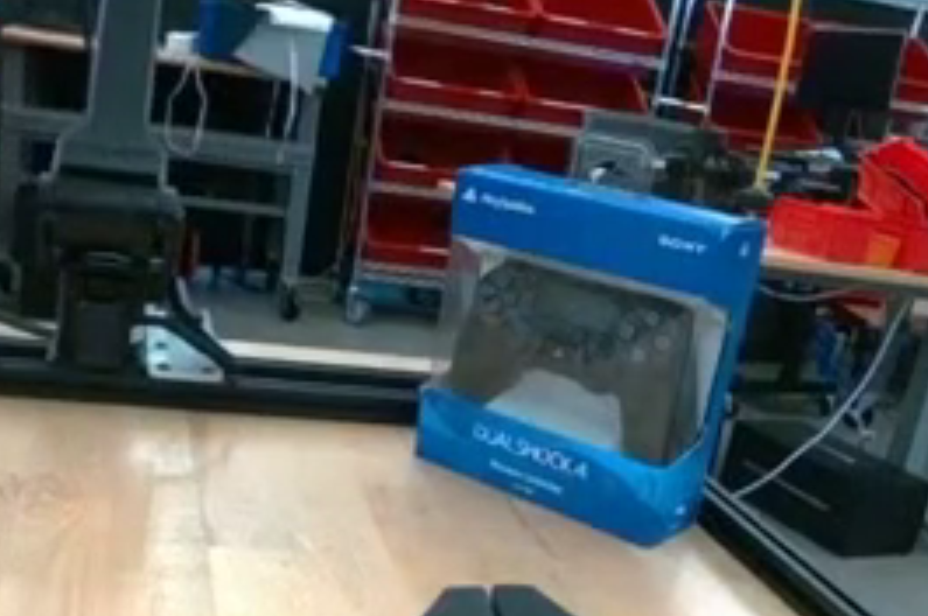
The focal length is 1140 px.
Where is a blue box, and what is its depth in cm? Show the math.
Location: (604, 274)
Opposite edges: (547, 505), (615, 191)
Apparent span = sqrt((615 - 547)^2 + (505 - 191)^2) = 321 px
True span: about 17.7 cm
Depth = focal length * true span / apparent span = 1140 * 17.7 / 321 = 62.9 cm
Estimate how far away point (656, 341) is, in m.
0.600
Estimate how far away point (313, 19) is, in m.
3.040
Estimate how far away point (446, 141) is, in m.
3.605
